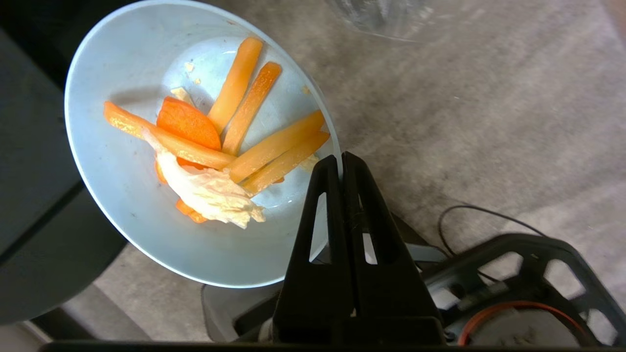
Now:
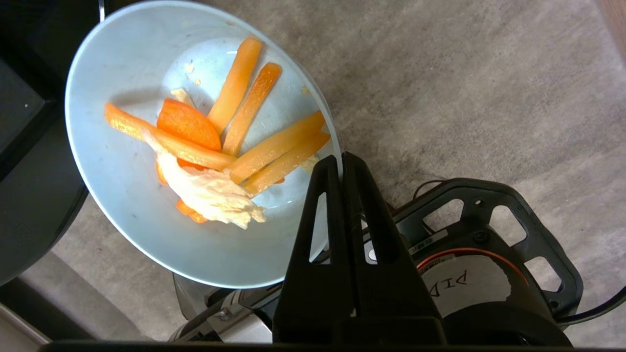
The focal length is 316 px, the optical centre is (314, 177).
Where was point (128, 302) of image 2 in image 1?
[147, 318]
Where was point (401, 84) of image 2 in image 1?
[426, 113]
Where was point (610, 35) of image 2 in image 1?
out of view
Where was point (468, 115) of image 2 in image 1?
[491, 143]
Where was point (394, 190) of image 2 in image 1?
[417, 214]
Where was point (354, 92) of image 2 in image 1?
[379, 119]
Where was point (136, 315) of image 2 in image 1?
[155, 331]
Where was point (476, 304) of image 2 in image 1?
out of view
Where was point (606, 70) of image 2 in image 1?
out of view
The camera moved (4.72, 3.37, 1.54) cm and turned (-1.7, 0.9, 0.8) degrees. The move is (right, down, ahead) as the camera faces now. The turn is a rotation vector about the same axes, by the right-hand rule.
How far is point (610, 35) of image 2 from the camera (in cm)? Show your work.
Match in image 1: out of view, so can't triangulate
Depth by eye ≈ 61.8 cm
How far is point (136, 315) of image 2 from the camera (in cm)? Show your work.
Match in image 1: (155, 331)
Lens distortion: small
Without the rotation = (155, 331) rotated by (1.7, -0.9, -0.8) degrees = (153, 323)
Parallax in x = 153 − 136 = 17 px
Pixels from centre = 153 − 314 = -161 px
Depth = (focal length × move right − pixels from centre × move ahead) / parallax = (316 × 4.72 − (-161) × 1.54) / 17 = (1491.52 − (-247.94)) / 17 = 1739.46 / 17 = 102.3 cm
